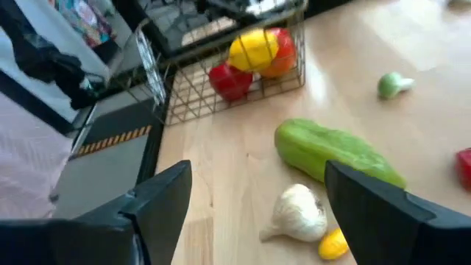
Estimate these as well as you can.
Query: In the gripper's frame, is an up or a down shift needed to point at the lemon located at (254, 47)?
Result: Up.
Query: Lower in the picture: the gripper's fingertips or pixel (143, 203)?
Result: Pixel (143, 203).
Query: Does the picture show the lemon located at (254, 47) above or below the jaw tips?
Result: Above.
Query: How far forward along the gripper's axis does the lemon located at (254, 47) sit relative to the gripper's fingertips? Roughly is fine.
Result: 24 centimetres.
